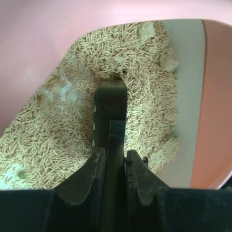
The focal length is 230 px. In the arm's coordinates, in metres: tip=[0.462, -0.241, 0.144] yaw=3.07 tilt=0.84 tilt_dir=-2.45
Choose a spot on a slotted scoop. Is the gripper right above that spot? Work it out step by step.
Slotted scoop: at (109, 100)
Where the gripper would land: (49, 115)
Error right in the picture ≈ 0.020 m
Error up in the picture ≈ 0.024 m
Picture right, in the arm's axes = (cos(yaw), sin(yaw)) = (cos(3.07), sin(3.07)) = (-0.997, 0.072)
Picture up, in the arm's axes = (-sin(yaw), cos(yaw)) = (-0.072, -0.997)
Move = error right · picture right + error up · picture up = 0.020 · (-0.997, 0.072) + 0.024 · (-0.072, -0.997) = (-0.022, -0.022) m
Target = tip + move = (0.462, -0.241) + (-0.022, -0.022) = (0.440, -0.263) m
Length of the move = √((-0.022)² + (-0.022)²) = 0.031 m
Lined up (within 0.02 m)? 0.031 ≥ 0.02, so no
